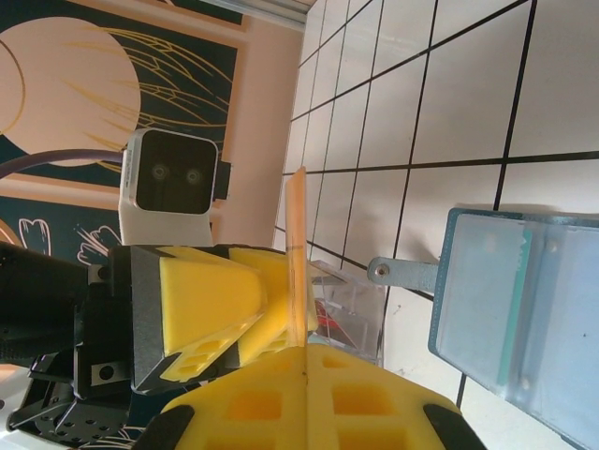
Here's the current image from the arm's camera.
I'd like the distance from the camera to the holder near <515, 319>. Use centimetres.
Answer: 19.8 centimetres
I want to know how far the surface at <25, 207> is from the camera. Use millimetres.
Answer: 648 millimetres
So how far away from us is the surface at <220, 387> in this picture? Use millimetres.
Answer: 70 millimetres
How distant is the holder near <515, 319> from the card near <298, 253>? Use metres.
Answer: 0.162 metres
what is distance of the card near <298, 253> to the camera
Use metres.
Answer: 0.093 metres
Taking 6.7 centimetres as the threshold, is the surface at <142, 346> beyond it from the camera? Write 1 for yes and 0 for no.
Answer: 1
